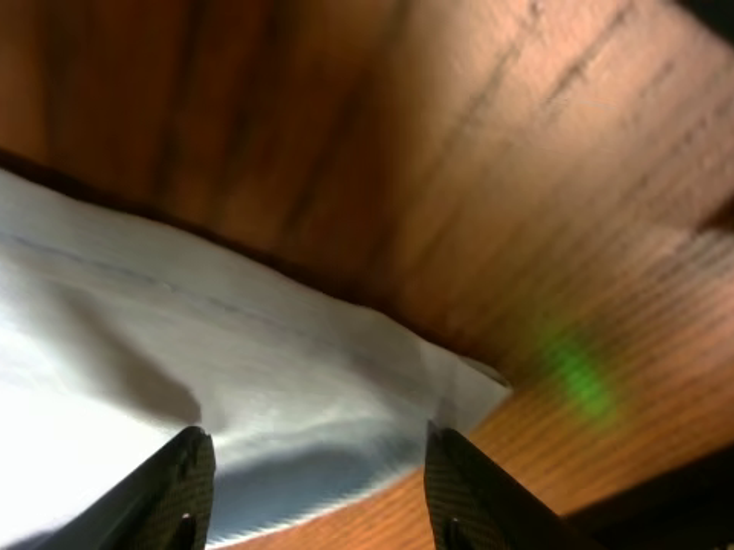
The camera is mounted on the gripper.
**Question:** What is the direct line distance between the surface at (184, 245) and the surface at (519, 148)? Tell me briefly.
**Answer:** Estimated: 4.6 centimeters.

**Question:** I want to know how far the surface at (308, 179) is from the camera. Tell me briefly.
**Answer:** Around 6.3 centimeters.

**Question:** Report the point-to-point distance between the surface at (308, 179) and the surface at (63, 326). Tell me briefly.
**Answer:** 4.8 centimeters

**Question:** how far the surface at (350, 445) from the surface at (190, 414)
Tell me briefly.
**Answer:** ~3.6 centimeters

